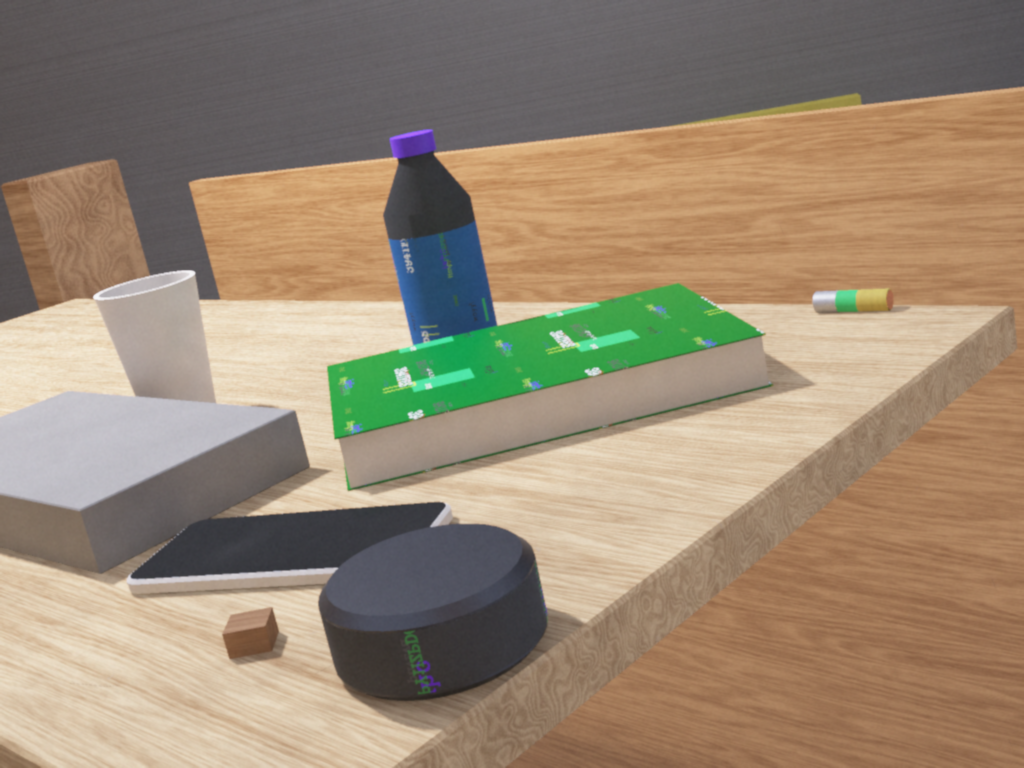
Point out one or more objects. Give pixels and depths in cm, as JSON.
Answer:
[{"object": "battery", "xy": [853, 300], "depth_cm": 81.3}, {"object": "cup", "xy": [160, 336], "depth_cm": 84.4}]

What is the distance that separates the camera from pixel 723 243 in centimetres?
114.9

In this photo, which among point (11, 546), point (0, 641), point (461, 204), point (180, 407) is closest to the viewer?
point (0, 641)

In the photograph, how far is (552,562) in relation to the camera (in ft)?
1.786

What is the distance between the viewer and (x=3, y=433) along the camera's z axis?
815mm

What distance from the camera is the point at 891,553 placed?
1142 mm

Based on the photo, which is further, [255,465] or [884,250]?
[884,250]

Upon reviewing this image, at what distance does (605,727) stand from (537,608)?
42.74 inches

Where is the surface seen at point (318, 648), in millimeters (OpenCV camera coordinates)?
(-79, 108, 510)

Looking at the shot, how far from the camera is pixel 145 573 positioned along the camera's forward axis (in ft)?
1.986

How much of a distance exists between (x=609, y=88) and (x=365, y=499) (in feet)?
7.919

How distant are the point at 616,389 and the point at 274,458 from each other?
0.200 m

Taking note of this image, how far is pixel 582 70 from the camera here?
115.77 inches

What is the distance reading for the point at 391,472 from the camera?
2.256 ft

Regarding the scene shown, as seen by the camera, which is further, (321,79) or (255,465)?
(321,79)

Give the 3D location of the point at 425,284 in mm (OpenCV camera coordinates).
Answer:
(-59, -68, 860)

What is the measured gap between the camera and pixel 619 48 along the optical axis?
2904mm

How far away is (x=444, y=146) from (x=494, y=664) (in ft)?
8.927
